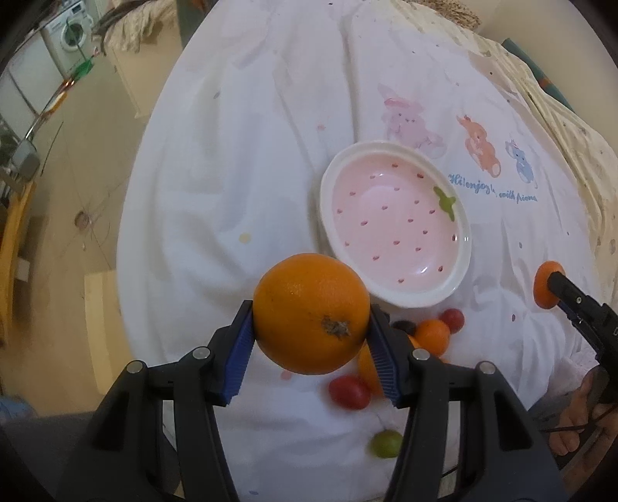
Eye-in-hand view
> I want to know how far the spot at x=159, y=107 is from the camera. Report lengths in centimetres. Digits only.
22.6
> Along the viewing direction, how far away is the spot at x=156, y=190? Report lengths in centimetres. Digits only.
20.7
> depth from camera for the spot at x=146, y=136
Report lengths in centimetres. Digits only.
22.6
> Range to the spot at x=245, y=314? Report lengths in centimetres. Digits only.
10.1
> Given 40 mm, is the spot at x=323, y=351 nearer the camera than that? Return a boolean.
False
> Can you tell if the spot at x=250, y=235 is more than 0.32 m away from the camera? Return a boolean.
False
